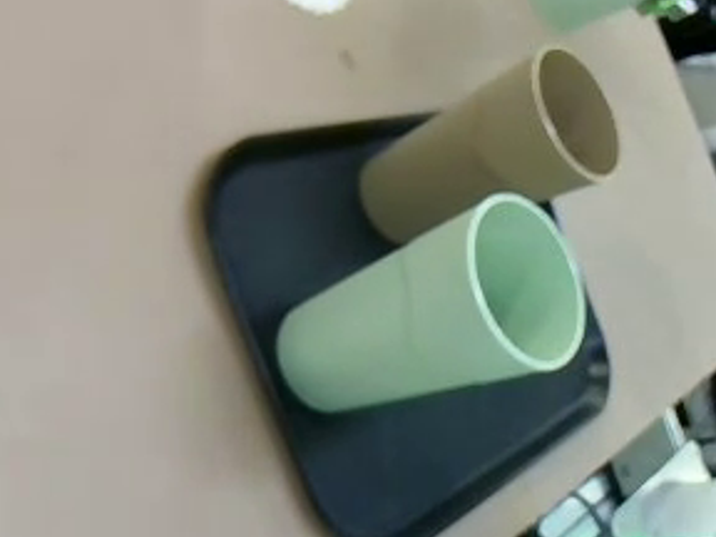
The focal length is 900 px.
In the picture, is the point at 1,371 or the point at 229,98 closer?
the point at 1,371

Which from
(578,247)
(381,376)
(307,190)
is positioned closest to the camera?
(381,376)

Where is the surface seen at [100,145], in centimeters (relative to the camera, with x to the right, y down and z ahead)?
(-14.1, -6.7, 47.8)

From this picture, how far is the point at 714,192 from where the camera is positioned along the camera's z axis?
3.316 feet

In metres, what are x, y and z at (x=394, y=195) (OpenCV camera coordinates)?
(0.022, -0.047, 0.576)

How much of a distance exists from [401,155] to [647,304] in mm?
362

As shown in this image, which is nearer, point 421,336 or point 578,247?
point 421,336

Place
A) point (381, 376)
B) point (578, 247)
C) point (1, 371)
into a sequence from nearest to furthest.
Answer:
point (1, 371)
point (381, 376)
point (578, 247)

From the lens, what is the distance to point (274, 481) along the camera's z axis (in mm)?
487

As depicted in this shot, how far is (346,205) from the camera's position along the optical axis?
0.592m

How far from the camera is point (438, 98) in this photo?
696 mm

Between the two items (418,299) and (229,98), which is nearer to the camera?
(418,299)

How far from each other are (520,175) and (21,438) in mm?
306

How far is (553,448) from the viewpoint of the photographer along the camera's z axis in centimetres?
63.8

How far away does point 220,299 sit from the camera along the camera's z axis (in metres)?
0.502

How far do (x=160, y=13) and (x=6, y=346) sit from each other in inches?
9.02

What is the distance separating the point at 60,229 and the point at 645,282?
0.568 m

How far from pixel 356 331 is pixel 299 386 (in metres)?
0.070

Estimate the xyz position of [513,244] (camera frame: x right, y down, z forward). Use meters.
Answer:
(0.079, -0.012, 0.458)

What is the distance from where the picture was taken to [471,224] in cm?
40.6

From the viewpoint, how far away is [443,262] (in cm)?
40.6

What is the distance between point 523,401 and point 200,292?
10.84 inches

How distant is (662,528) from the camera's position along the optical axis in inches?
36.86
